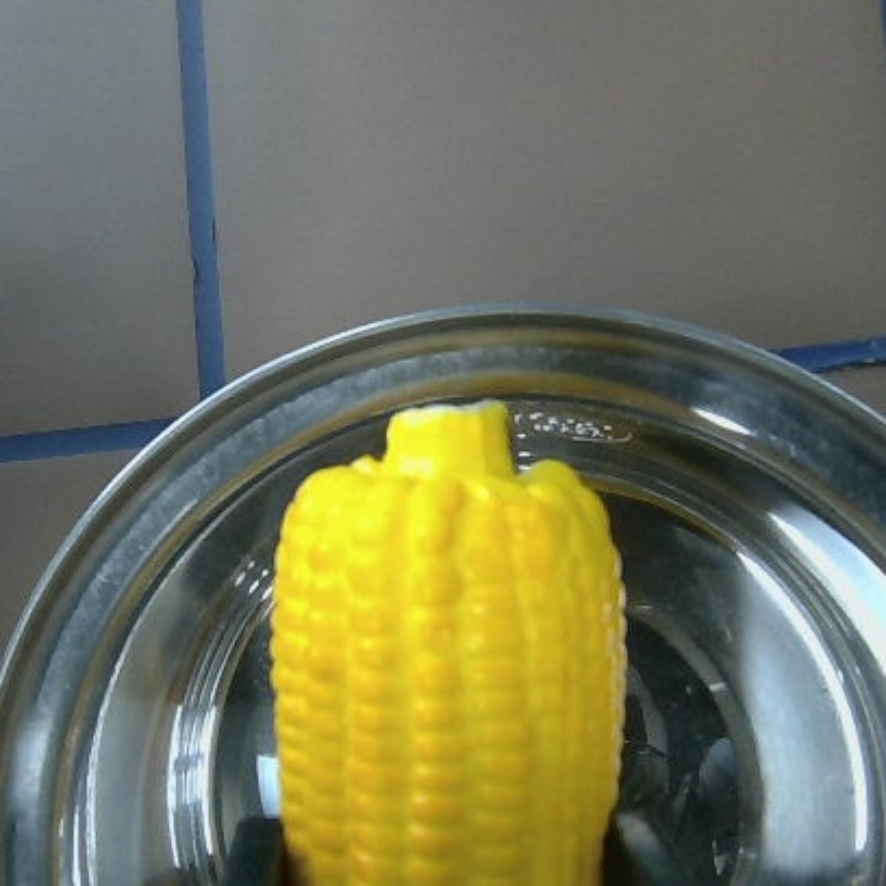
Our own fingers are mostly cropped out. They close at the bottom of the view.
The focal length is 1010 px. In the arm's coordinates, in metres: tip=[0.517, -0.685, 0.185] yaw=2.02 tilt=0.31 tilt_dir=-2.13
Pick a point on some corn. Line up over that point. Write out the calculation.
Corn: at (448, 626)
Spot straight below the gripper: (444, 872)
Error right in the picture ≈ 0.006 m
Error up in the picture ≈ 0.037 m
Picture right, in the arm's axes = (cos(yaw), sin(yaw)) = (cos(2.02), sin(2.02)) = (-0.434, 0.901)
Picture up, in the arm's axes = (-sin(yaw), cos(yaw)) = (-0.901, -0.434)
Move = error right * picture right + error up * picture up = 0.006 * (-0.434, 0.901) + 0.037 * (-0.901, -0.434) = (-0.036, -0.011) m
New position = tip + move = (0.517, -0.685) + (-0.036, -0.011) = (0.481, -0.696) m
Distance to move = sqrt((-0.036)^2 + (-0.011)^2) = 0.038 m
Lined up before the move (within 0.02 m)? 0.038 >= 0.02, so no
